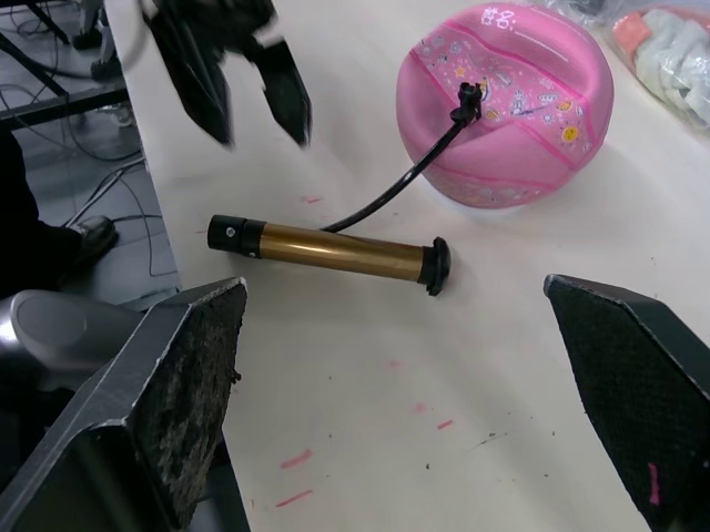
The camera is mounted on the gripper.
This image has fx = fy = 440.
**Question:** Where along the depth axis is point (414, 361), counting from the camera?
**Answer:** Point (414, 361) sits about 0.313 m away.

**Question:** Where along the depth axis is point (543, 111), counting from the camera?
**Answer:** Point (543, 111) sits about 0.314 m away.

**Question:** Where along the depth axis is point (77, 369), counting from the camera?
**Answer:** Point (77, 369) sits about 0.401 m away.

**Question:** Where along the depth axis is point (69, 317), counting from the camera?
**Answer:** Point (69, 317) sits about 0.415 m away.

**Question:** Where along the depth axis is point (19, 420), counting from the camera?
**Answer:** Point (19, 420) sits about 0.343 m away.

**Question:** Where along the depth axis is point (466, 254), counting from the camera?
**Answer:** Point (466, 254) sits about 0.376 m away.

